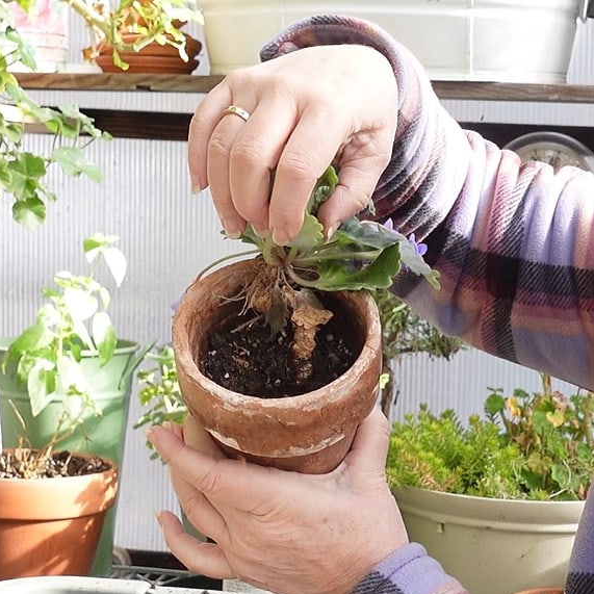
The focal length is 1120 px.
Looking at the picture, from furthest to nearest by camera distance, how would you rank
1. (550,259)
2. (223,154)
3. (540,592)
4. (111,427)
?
(111,427), (540,592), (550,259), (223,154)

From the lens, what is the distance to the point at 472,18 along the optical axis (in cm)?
121

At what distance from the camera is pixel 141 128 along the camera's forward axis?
58.7 inches

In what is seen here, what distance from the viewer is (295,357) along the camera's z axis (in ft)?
2.18

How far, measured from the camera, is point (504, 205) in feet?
2.53

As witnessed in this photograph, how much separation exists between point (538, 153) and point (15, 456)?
74 centimetres

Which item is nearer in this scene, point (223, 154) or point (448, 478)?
point (223, 154)

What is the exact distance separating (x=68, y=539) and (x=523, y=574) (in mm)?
503

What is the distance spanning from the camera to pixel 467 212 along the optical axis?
2.51 ft

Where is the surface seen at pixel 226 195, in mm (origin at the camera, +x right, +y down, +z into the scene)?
(-36, -52, 566)

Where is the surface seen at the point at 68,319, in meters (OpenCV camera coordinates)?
(-0.27, 0.03, 1.33)

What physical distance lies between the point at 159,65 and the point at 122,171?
239 millimetres

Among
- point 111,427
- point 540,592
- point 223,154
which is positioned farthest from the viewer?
point 111,427

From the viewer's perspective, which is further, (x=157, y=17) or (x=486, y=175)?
(x=157, y=17)

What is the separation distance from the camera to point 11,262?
1548 mm

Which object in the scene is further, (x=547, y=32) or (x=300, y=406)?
(x=547, y=32)

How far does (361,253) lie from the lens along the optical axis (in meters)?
0.63

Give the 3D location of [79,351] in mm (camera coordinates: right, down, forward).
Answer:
(-259, 64, 1330)

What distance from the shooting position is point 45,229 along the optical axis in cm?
154

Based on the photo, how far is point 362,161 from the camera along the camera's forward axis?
2.03 feet

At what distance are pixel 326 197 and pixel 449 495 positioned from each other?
26.0 inches

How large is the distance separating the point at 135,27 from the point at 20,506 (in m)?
0.56

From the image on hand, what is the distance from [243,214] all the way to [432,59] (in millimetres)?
716
